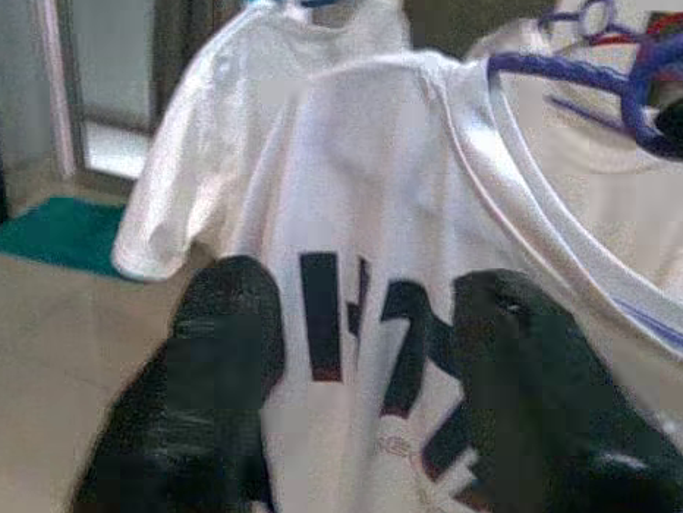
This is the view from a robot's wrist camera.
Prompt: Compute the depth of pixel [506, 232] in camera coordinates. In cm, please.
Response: 22.5 centimetres

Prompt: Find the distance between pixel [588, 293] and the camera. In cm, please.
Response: 22.1 centimetres

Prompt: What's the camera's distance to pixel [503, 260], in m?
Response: 0.232 metres

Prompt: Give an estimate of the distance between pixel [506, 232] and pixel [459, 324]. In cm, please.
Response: 13.8 centimetres

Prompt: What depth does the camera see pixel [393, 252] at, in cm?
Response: 28.2 centimetres

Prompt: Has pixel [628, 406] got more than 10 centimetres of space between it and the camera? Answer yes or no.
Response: No

